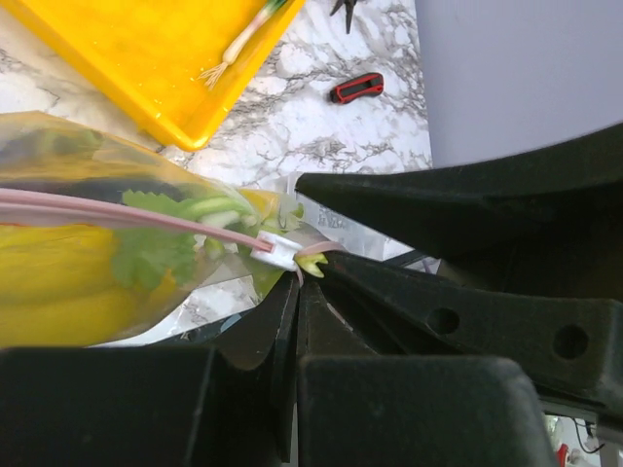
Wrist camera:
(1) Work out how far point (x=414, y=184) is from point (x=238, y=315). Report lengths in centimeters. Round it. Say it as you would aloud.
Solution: thirty-eight centimetres
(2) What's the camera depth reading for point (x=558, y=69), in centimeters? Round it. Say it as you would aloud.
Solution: sixty-eight centimetres
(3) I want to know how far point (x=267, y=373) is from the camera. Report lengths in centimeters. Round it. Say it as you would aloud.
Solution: seven centimetres
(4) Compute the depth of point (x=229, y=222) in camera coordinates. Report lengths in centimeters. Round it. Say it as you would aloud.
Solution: fourteen centimetres
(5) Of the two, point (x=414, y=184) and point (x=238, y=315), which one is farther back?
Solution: point (x=238, y=315)
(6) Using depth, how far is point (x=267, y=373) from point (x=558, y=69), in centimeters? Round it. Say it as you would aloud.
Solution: eighty-three centimetres
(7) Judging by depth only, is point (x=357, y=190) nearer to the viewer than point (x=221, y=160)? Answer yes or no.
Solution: yes
